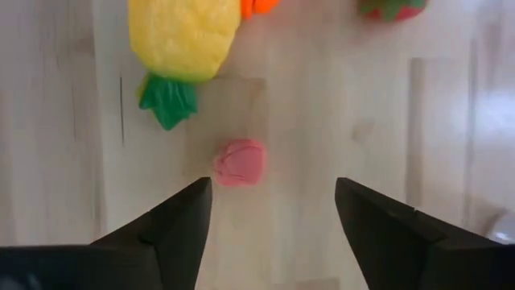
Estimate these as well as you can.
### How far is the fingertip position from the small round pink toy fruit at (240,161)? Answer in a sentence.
The small round pink toy fruit at (240,161) sits 0.036m from the gripper's fingertips.

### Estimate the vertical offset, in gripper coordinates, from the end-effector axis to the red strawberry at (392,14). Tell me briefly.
You'd move 0.071m up.

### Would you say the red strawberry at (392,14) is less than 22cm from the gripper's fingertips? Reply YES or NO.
YES

